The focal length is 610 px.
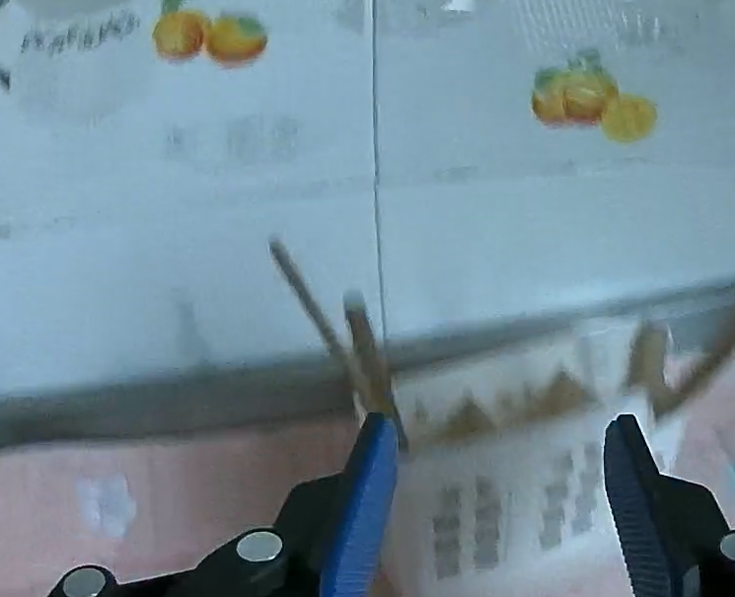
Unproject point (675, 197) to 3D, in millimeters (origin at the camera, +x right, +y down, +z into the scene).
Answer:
(227, -76, 407)

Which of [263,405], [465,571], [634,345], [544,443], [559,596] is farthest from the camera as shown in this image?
[263,405]

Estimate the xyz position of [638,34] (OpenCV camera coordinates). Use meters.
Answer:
(0.174, -0.178, 0.347)

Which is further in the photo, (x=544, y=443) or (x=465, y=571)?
(x=465, y=571)

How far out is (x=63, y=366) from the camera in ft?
1.216

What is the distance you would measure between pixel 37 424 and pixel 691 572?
403mm

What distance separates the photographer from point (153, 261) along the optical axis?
35.6cm

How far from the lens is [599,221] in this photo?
403 millimetres

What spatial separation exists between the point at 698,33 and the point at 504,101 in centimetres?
16.0

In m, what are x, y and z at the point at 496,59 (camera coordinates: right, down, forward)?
(0.074, -0.145, 0.342)

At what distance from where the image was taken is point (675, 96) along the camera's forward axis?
371mm

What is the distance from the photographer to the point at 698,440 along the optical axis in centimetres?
43.6

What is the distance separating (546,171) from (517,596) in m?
0.271

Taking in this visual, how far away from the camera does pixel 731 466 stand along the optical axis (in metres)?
0.407

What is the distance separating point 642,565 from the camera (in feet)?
0.271

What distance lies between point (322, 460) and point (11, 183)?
25.9cm

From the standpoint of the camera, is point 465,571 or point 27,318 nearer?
point 465,571

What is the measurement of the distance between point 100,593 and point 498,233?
353mm

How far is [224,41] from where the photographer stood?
1.018ft

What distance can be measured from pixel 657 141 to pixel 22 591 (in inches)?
21.94

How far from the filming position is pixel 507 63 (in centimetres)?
34.4

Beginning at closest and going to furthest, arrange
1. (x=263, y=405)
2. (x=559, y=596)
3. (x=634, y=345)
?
(x=559, y=596) → (x=634, y=345) → (x=263, y=405)

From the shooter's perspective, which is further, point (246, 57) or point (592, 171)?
point (592, 171)
